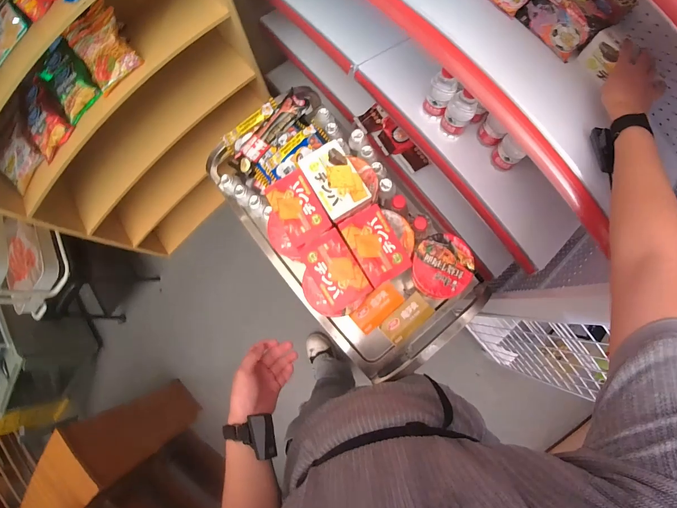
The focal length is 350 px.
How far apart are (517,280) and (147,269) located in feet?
5.599

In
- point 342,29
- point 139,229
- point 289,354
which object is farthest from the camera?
point 139,229

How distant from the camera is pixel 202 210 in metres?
1.613

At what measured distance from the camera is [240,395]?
479mm

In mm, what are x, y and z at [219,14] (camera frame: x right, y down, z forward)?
(-345, -614, 712)

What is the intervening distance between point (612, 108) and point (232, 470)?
76.8 cm

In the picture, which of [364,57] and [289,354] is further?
[364,57]

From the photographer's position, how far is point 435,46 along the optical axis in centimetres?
46.5

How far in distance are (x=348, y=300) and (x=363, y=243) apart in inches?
4.58

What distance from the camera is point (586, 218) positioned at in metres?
0.405

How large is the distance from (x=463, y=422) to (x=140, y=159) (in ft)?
3.970

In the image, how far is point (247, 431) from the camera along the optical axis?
1.471ft

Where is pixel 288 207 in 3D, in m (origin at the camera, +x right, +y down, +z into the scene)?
(-0.104, -0.094, 0.707)

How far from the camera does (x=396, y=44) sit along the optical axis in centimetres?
74.5

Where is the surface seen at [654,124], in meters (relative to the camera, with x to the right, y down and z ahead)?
(0.606, -0.261, 0.426)

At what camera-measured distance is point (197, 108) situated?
1.048 metres

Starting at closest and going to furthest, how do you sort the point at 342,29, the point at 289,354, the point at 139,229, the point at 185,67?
the point at 289,354
the point at 342,29
the point at 185,67
the point at 139,229

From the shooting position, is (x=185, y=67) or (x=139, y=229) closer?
(x=185, y=67)

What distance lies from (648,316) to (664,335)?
30mm

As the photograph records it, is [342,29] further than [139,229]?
No

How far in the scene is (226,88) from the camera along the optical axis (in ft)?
3.459

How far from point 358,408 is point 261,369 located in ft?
0.581

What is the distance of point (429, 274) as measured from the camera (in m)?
0.708
